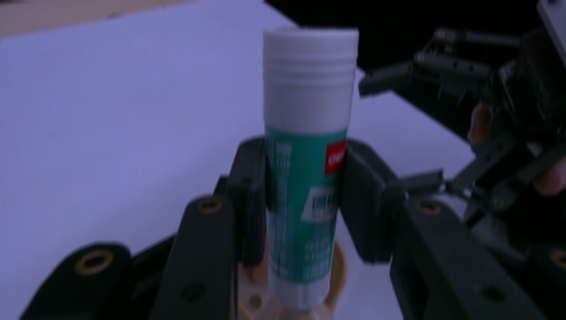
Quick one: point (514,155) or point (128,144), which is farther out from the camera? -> point (128,144)
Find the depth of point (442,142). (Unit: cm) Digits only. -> 44.9
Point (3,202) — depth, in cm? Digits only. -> 20.9
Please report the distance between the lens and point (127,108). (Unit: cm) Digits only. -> 29.4
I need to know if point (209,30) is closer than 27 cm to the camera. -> No
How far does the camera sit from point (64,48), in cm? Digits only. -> 31.6
